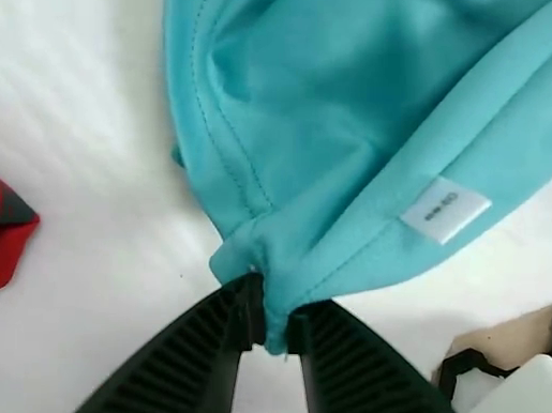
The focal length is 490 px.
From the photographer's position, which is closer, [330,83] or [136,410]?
[136,410]

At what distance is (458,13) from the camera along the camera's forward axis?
0.138 metres

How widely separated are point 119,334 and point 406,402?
5.39 inches

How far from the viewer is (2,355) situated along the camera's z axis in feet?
0.628

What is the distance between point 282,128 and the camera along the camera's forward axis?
5.85 inches

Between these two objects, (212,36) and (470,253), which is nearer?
(212,36)

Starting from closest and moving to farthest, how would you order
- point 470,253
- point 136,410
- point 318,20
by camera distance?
point 136,410 < point 318,20 < point 470,253

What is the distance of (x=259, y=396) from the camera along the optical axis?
21.6cm

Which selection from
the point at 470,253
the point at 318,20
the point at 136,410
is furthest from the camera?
the point at 470,253

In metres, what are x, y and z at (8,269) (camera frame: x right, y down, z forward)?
(-0.088, 0.021, 0.163)

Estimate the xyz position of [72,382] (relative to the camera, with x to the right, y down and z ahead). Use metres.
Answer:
(-0.084, 0.072, 0.202)

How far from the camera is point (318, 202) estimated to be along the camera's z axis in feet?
0.458

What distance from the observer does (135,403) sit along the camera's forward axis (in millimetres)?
85

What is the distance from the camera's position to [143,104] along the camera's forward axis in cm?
14.9

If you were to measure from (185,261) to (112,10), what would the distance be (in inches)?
3.36

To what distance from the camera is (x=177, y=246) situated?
0.570 feet

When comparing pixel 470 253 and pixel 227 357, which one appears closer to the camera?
pixel 227 357

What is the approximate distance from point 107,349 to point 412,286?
12.3cm

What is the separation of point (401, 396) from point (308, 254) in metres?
0.050

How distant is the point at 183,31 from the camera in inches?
5.19

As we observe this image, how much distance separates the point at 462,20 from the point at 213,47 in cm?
7.1

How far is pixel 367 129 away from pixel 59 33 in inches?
3.61

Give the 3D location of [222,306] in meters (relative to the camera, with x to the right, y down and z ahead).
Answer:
(-0.013, 0.025, 0.119)
